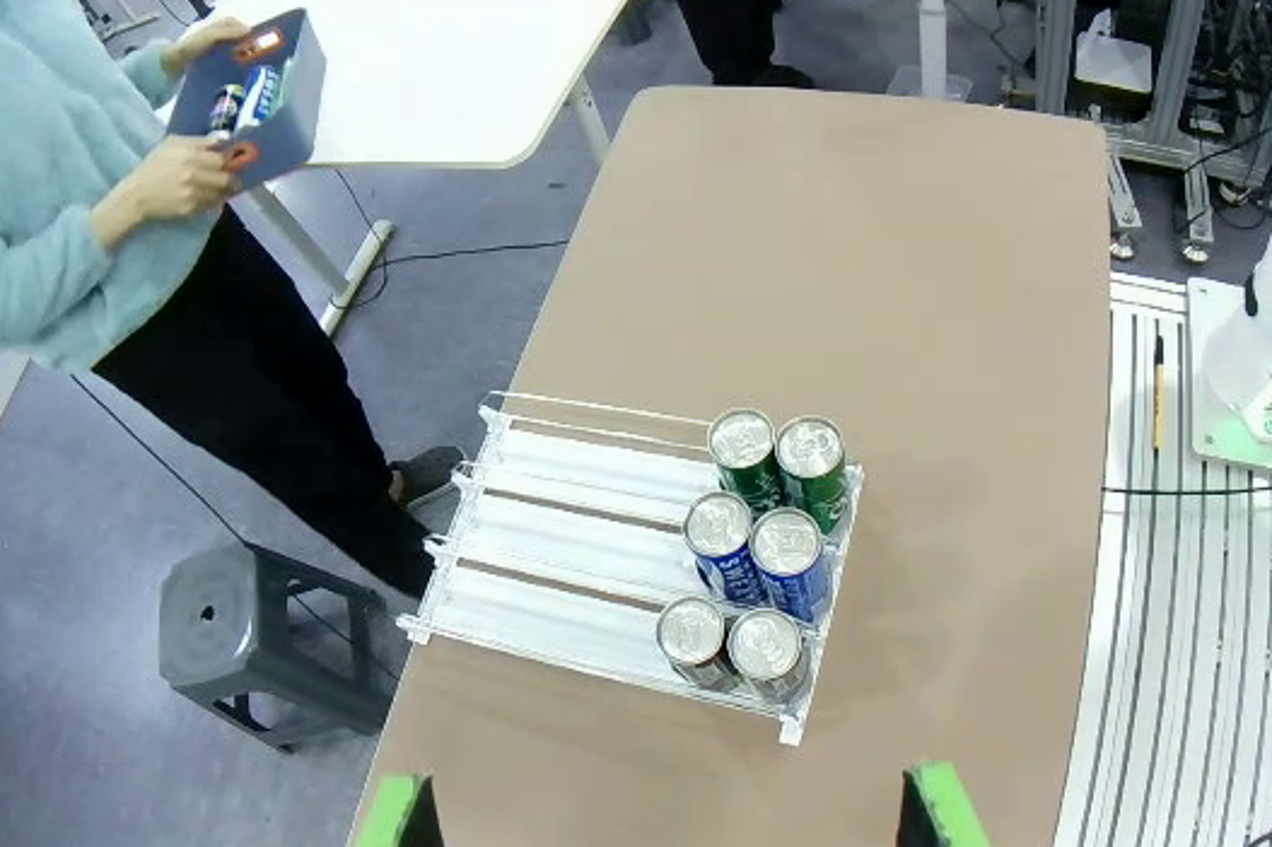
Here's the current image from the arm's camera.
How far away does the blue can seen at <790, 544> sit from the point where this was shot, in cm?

61.0 cm.

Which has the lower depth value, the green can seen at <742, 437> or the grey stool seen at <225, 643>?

The green can.

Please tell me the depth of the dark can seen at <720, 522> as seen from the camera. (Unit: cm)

62.9 cm.

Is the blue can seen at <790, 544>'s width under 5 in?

Yes.

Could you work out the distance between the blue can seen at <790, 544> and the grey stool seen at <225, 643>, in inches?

47.6 in.

